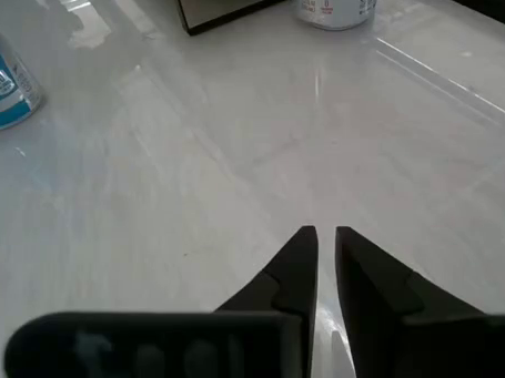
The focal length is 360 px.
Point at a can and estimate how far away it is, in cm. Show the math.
Location: (334, 1)
Endpoints: (294, 4), (375, 4)
Apparent span = 375 - 294 = 81 px
Physical span: about 6.1 cm
Depth = focal length * physical span / apparent span = 360 * 6.1 / 81 = 27.1 cm
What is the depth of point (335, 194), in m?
0.171
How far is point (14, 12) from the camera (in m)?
0.323
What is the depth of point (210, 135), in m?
0.204
